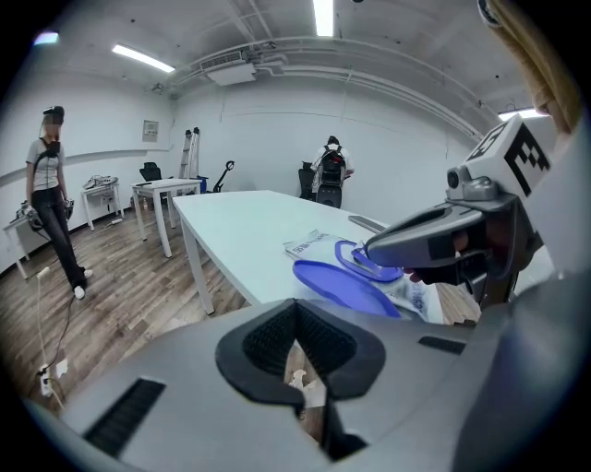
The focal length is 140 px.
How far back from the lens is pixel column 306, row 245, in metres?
0.226 m

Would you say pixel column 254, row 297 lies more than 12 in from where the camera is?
nope

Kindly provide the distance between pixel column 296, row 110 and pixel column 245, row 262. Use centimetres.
321.2 cm

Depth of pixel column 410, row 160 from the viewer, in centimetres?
217.5 cm

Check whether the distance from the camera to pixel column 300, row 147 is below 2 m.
nope

